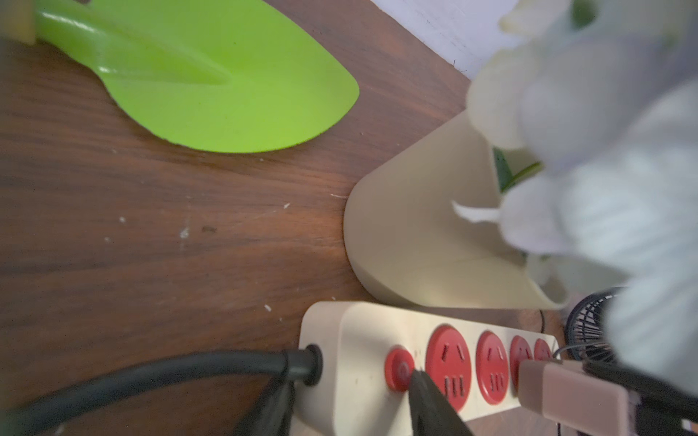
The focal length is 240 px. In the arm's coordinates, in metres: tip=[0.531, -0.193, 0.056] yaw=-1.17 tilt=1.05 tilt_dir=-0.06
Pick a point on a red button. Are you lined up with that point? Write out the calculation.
Red button: at (398, 368)
Where the gripper would land if lowered straight down: (349, 369)
Offset right in the image ≈ 0.014 m
Offset up in the image ≈ 0.000 m
Image right, in the arm's axes = (cos(yaw), sin(yaw)) = (cos(-1.17), sin(-1.17)) = (0.390, -0.921)
Image up, in the arm's axes = (-sin(yaw), cos(yaw)) = (0.921, 0.390)
Move = offset right × image right + offset up × image up = 0.014 × (0.390, -0.921) + 0.000 × (0.921, 0.390) = (0.005, -0.013) m
New position = tip + move = (0.531, -0.193) + (0.005, -0.013) = (0.536, -0.206) m
Length of the move = √(0.005² + (-0.013)²) = 0.014 m
Lined up (within 0.02 m)? 0.014 < 0.02, so yes
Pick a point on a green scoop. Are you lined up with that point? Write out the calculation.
Green scoop: at (227, 87)
Where the gripper would land if lowered straight down: (349, 369)
Offset right in the image ≈ -0.064 m
Offset up in the image ≈ 0.103 m
Image right, in the arm's axes = (cos(yaw), sin(yaw)) = (cos(-1.17), sin(-1.17)) = (0.390, -0.921)
Image up, in the arm's axes = (-sin(yaw), cos(yaw)) = (0.921, 0.390)
Move = offset right × image right + offset up × image up = -0.064 × (0.390, -0.921) + 0.103 × (0.921, 0.390) = (0.070, 0.099) m
New position = tip + move = (0.531, -0.193) + (0.070, 0.099) = (0.601, -0.094) m
Length of the move = √(0.070² + 0.099²) = 0.121 m
Lined up (within 0.02 m)? 0.121 ≥ 0.02, so no
